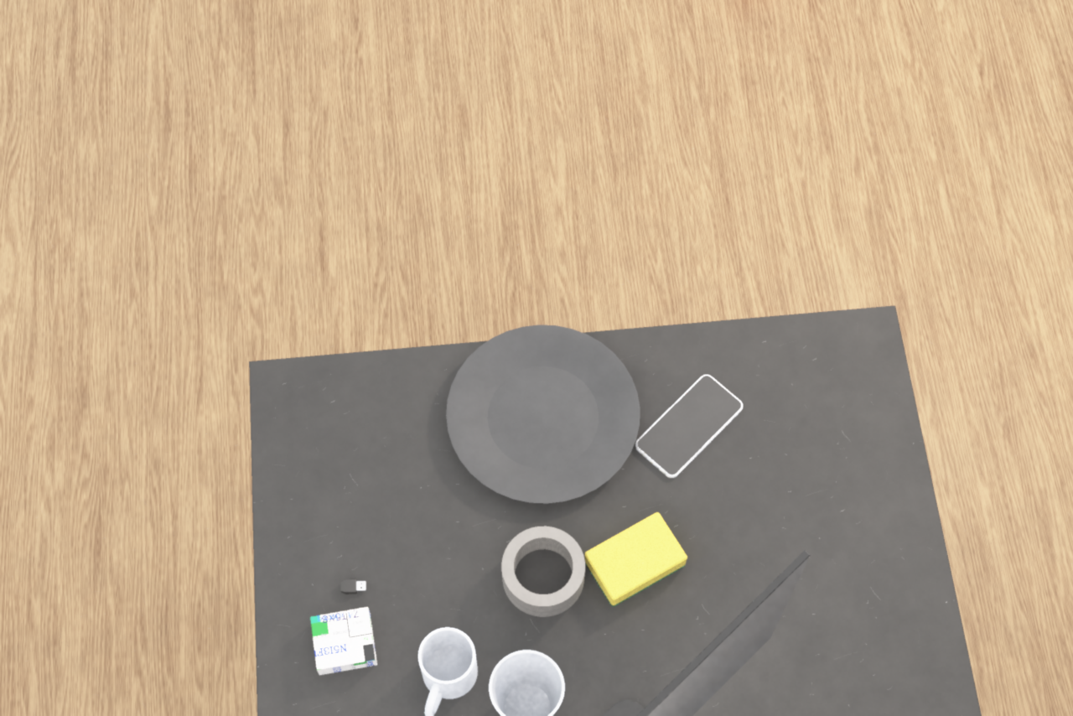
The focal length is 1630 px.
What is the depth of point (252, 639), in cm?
288.0
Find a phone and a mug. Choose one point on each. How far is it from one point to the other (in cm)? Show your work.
Phone: at (688, 426), depth ≈ 220.8 cm
Mug: at (447, 666), depth ≈ 207.4 cm
Gap in the image plane ≈ 43.7 cm
Depth gap = 220.8 − 207.4 = 13.4 cm
Distance = √(gap in the image plane² + depth gap²) = √(43.7² + 13.4²) = 45.7 cm
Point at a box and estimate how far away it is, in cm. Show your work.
Position in the image: (343, 640)
Edges: (314, 645), (372, 636)
Apparent span = √((372 − 314)² + (645 − 636)²) = 59 px
Actual span ≈ 7.4 cm
Distance from the camera = focal length × actual span ÷ apparent span = 1630 × 7.4 ÷ 59 = 204.4 cm
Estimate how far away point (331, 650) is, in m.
2.059
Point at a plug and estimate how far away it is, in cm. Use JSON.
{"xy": [352, 586], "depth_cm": 211.2}
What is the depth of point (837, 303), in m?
3.157
